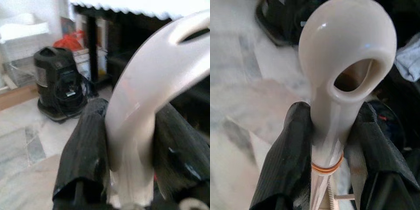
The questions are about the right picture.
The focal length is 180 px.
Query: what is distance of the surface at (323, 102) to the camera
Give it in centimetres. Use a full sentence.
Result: The surface at (323, 102) appears at a camera distance of 6.9 centimetres.
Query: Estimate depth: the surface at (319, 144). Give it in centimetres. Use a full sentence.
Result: The surface at (319, 144) sits 8.6 centimetres from the camera.
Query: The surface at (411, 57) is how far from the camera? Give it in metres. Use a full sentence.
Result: Relative to the camera, the surface at (411, 57) sits at a depth of 0.722 metres.
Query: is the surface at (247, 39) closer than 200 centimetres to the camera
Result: yep
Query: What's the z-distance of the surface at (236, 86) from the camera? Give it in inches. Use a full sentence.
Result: Measured from the camera, the surface at (236, 86) is 32.8 inches away.
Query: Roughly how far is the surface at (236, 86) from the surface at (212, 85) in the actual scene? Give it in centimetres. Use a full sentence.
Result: Between the surface at (236, 86) and the surface at (212, 85), the distance is 9.8 centimetres.
